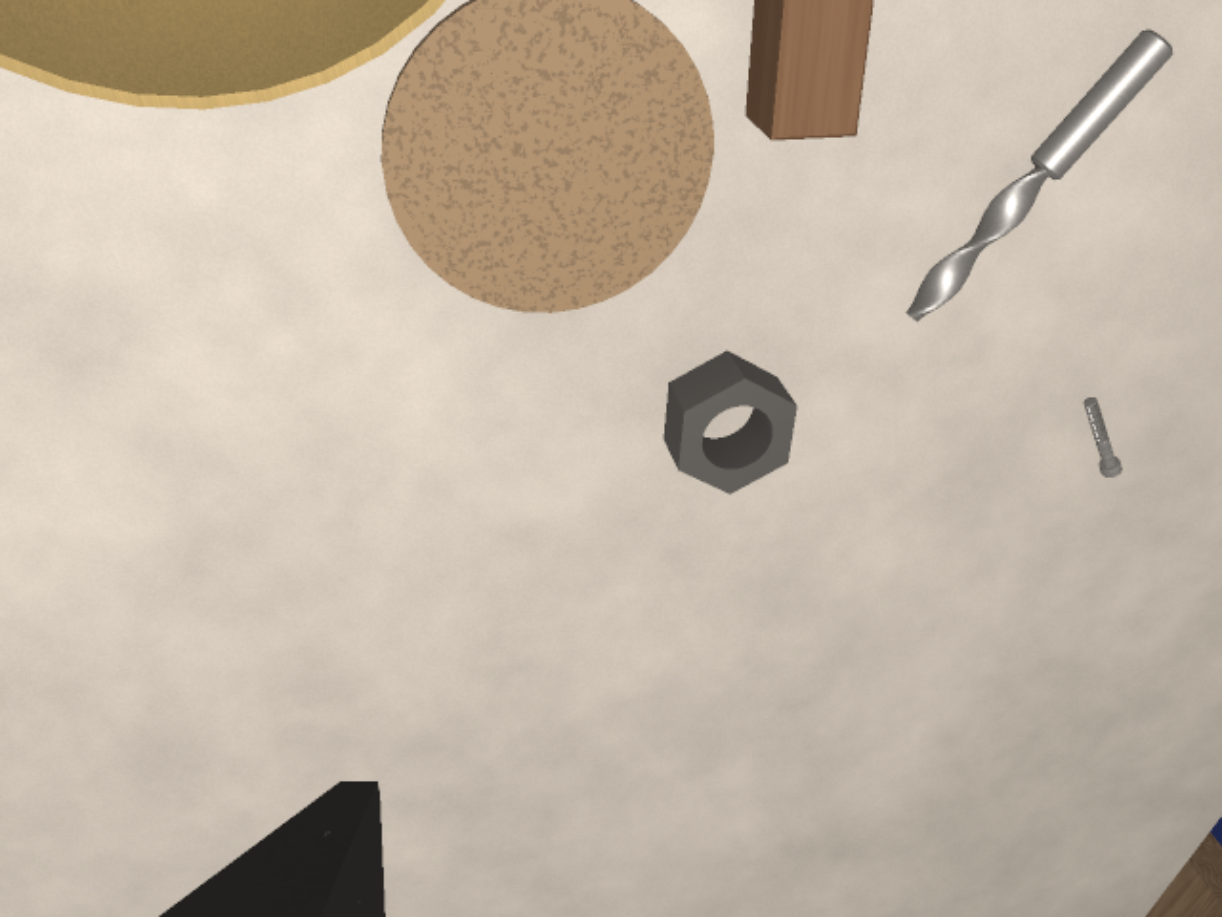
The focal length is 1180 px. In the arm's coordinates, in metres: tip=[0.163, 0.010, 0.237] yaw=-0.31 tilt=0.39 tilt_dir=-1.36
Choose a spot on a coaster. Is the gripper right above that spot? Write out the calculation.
Coaster: pixel (547, 149)
Where the gripper would land: (519, 103)
Gap right in the image: about 0.007 m
Gap up in the image: about -0.013 m
Image right, in the arm's axes = (cos(yaw), sin(yaw)) = (cos(-0.31), sin(-0.31)) = (0.952, -0.305)
Image up, in the arm's axes = (-sin(yaw), cos(yaw)) = (0.305, 0.952)
Move = gap right * image right + gap up * image up = 0.007 * (0.952, -0.305) + (-0.013) * (0.305, 0.952) = (0.003, -0.015) m
New position = tip + move = (0.163, 0.010) + (0.003, -0.015) = (0.166, -0.005) m
Distance to move = sqrt(0.003^2 + (-0.015)^2) = 0.015 m
Lined up (within 0.02 m)? 0.015 < 0.02, so yes
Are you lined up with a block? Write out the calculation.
Block: pixel (808, 67)
Where the gripper would land: (519, 103)
Gap right in the image: about 0.077 m
Gap up in the image: about 0.012 m
Image right, in the arm's axes = (cos(yaw), sin(yaw)) = (cos(-0.31), sin(-0.31)) = (0.952, -0.305)
Image up, in the arm's axes = (-sin(yaw), cos(yaw)) = (0.305, 0.952)
Move = gap right * image right + gap up * image up = 0.077 * (0.952, -0.305) + 0.012 * (0.305, 0.952) = (0.077, -0.012) m
New position = tip + move = (0.163, 0.010) + (0.077, -0.012) = (0.240, -0.002) m
Distance to move = sqrt(0.077^2 + (-0.012)^2) = 0.078 m
Lined up (within 0.02 m)? 0.078 >= 0.02, so no
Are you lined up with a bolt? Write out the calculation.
Bolt: pixel (1102, 440)
Where the gripper would land: (519, 103)
Gap right in the image: about 0.215 m
Gap up in the image: about -0.136 m
Image right, in the arm's axes = (cos(yaw), sin(yaw)) = (cos(-0.31), sin(-0.31)) = (0.952, -0.305)
Image up, in the arm's axes = (-sin(yaw), cos(yaw)) = (0.305, 0.952)
Move = gap right * image right + gap up * image up = 0.215 * (0.952, -0.305) + (-0.136) * (0.305, 0.952) = (0.163, -0.195) m
New position = tip + move = (0.163, 0.010) + (0.163, -0.195) = (0.326, -0.185) m
Distance to move = sqrt(0.163^2 + (-0.195)^2) = 0.254 m
Lined up (within 0.02 m)? 0.254 >= 0.02, so no
